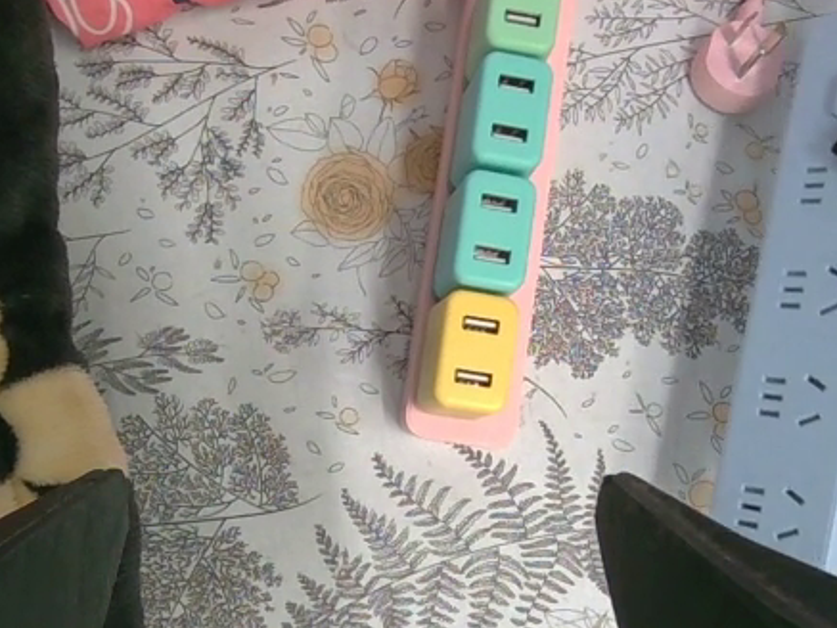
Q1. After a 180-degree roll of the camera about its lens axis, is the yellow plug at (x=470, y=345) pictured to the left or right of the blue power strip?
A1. right

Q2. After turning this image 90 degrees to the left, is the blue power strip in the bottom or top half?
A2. top

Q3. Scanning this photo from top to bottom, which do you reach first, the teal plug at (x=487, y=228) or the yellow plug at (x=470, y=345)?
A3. the teal plug

